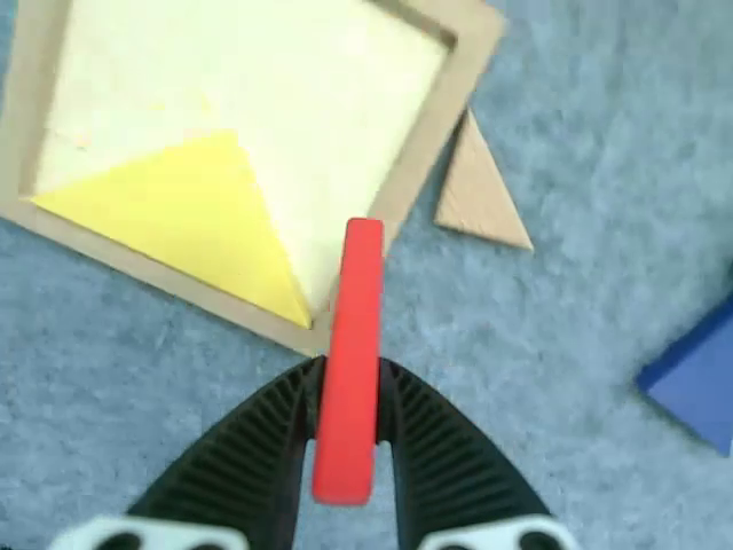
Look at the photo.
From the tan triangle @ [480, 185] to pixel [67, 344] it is 16.0 centimeters.
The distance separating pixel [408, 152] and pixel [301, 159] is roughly 3.4 centimeters.
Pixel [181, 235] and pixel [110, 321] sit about 5.1 centimeters from each other.
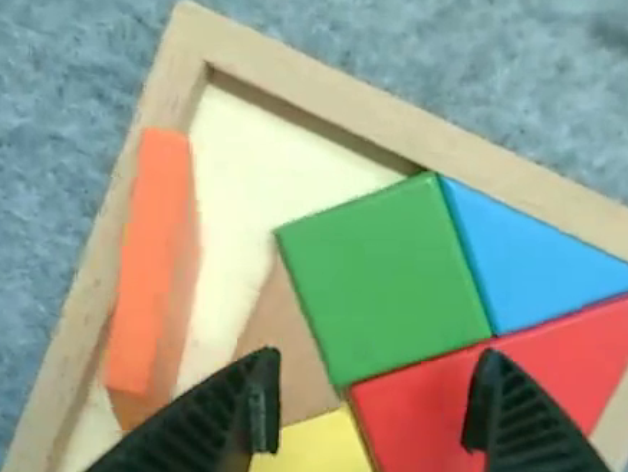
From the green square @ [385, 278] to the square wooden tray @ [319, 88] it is 4.0 centimeters.
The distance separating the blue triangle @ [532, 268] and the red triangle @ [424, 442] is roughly 4.2 centimeters.
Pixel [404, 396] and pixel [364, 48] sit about 7.3 centimeters from each other.
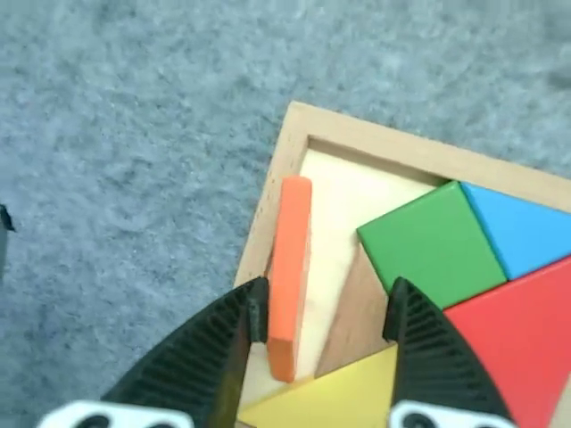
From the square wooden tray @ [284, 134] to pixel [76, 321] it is 11.1 centimeters.
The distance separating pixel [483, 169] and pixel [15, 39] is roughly 18.1 centimeters.
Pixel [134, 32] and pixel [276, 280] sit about 10.8 centimeters from each other.
